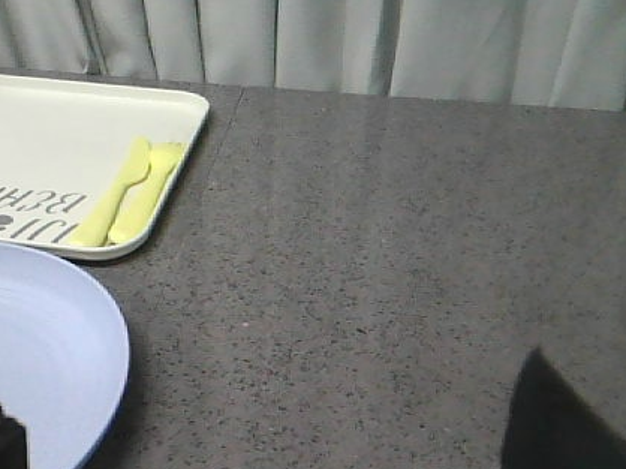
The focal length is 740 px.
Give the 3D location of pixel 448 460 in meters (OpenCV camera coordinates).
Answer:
(0.064, 0.107, 0.357)

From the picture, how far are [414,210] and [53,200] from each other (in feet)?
0.868

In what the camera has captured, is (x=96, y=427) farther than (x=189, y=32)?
No

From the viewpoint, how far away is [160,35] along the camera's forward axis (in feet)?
2.347

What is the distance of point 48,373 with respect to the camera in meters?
0.377

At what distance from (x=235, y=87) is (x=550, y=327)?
1.322ft

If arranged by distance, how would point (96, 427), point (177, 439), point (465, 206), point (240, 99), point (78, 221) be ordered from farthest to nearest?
point (240, 99), point (465, 206), point (78, 221), point (177, 439), point (96, 427)

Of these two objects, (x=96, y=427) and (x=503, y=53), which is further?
(x=503, y=53)

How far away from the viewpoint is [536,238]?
527mm

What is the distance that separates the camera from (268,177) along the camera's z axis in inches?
22.80

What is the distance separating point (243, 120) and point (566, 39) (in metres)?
0.299

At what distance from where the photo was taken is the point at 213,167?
588mm

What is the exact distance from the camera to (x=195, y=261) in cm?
47.8

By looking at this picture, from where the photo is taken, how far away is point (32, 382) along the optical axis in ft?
1.221

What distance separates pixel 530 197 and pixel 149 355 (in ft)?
1.058

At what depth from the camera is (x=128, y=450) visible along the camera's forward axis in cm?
34.6

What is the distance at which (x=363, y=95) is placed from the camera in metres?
0.727

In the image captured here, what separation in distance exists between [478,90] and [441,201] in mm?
206

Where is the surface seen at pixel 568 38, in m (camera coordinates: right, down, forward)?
(0.226, -0.175, 0.690)

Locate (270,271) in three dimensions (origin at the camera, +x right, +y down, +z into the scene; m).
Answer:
(-0.028, 0.024, 0.474)

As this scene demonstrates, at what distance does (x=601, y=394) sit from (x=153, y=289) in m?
0.258

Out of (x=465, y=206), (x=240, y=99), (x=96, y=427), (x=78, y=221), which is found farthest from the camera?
(x=240, y=99)

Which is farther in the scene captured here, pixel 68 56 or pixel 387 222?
pixel 68 56
